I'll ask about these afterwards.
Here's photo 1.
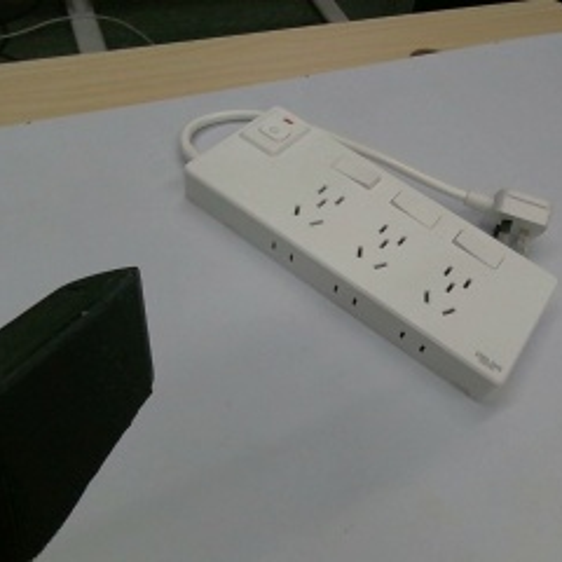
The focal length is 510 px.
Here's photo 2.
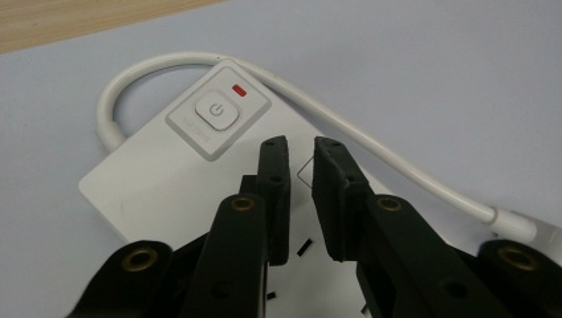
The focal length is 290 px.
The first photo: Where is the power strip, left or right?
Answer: Right.
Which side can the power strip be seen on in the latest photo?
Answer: Left.
